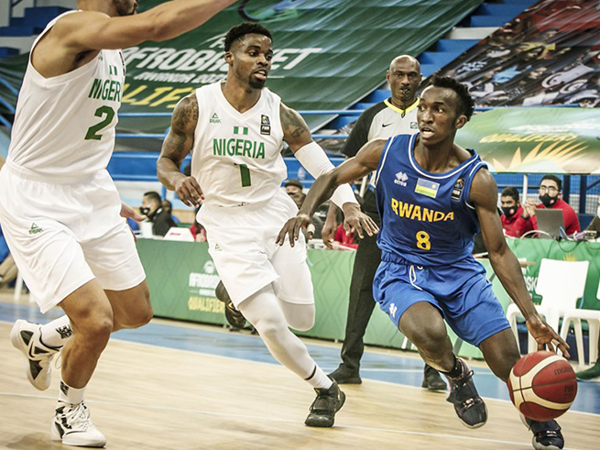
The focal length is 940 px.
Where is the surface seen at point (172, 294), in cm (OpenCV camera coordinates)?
(-176, 96, 1309)

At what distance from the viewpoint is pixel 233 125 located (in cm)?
580

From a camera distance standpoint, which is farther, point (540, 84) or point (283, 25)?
point (283, 25)

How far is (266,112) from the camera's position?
19.3 feet

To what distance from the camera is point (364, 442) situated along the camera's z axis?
5016 millimetres

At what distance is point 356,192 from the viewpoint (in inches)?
453

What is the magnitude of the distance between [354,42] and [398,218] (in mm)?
15052

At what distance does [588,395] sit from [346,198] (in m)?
3.17

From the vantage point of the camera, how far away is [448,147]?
5197mm

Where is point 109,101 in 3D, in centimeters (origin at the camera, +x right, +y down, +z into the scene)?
(-94, -61, 470)

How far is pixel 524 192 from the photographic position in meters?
11.8

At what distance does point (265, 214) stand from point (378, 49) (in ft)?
45.7

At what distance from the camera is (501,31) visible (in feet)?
58.1

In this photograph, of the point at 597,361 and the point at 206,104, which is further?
the point at 597,361

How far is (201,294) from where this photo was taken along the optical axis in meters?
12.7

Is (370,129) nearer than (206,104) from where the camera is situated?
No

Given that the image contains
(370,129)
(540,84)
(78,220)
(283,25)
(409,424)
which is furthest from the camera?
(283,25)

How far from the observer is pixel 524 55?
16811 millimetres

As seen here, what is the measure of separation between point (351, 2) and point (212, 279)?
10.7 meters

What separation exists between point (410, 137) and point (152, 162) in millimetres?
13807

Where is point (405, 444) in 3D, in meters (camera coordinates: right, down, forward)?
(0.56, 1.16, 4.97)

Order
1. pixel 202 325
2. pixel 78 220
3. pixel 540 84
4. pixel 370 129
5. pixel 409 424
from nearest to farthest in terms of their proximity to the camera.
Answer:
1. pixel 78 220
2. pixel 409 424
3. pixel 370 129
4. pixel 202 325
5. pixel 540 84

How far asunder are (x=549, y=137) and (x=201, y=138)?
7054mm
